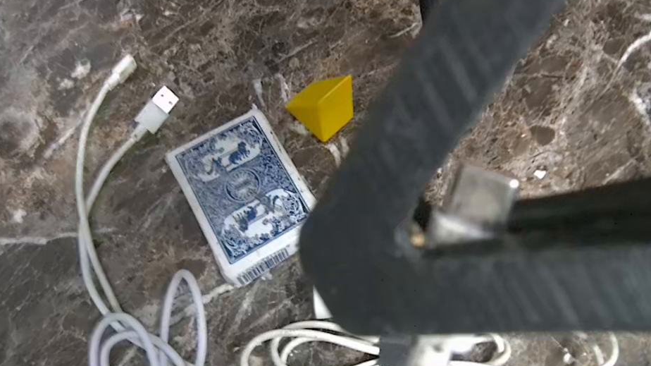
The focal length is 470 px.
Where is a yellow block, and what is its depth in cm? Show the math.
Position in the image: (323, 104)
Edges: (303, 125), (352, 82)
Apparent size = sqrt((352 - 303)**2 + (125 - 82)**2) = 65 px
Actual size ~ 4.1 cm
Distance = focal length * actual size / apparent size = 470 * 4.1 / 65 = 29.6 cm
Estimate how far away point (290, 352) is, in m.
0.264
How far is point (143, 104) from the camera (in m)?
0.332
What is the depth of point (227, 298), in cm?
28.3
